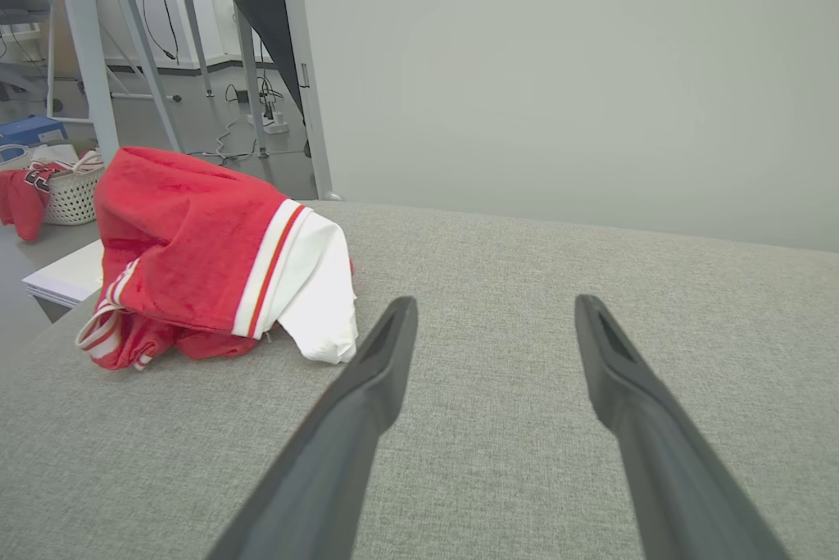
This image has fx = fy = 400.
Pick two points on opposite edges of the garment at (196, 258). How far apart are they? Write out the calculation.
Real size ≈ 17.0 cm
Edge pixels: (103, 258), (347, 258)
Apparent size = 347 − 103 = 244 px
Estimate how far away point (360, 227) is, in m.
0.405
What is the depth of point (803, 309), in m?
0.329
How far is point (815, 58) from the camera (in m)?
0.501
